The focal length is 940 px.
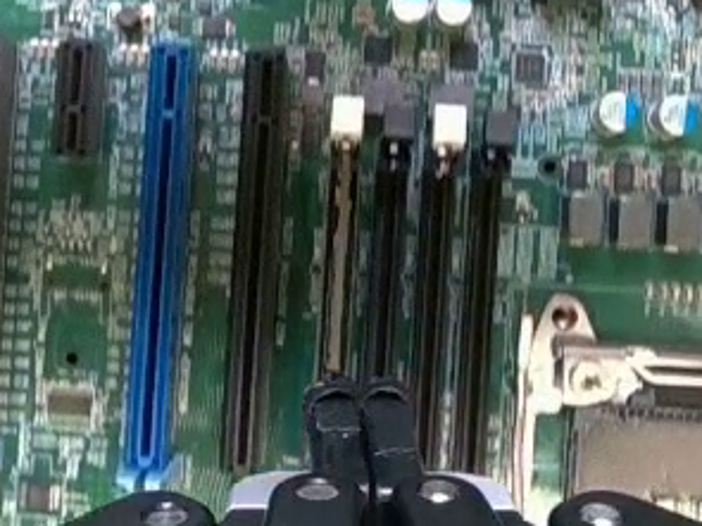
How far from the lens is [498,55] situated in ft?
0.672

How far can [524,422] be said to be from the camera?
20.9cm

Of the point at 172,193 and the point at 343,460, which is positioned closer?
the point at 343,460

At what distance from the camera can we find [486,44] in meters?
0.204

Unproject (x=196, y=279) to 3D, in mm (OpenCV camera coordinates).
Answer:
(-34, 3, 207)

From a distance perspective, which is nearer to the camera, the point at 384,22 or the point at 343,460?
the point at 343,460

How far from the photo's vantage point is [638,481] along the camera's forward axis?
0.212m

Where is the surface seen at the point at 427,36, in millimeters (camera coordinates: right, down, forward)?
(17, -50, 204)

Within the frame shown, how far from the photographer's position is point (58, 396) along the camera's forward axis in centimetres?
20.8

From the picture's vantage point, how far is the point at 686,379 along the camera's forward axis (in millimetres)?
208

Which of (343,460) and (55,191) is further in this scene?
(55,191)

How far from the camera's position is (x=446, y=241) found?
0.204 meters

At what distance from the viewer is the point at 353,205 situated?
7.96 inches

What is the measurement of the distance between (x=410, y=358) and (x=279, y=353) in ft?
0.093

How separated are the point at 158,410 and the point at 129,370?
11mm

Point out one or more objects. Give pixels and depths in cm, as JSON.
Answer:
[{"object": "motherboard", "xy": [93, 282], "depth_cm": 20.7}]

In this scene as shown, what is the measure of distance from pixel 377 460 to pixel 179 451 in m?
0.089

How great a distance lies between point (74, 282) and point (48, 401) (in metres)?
0.027
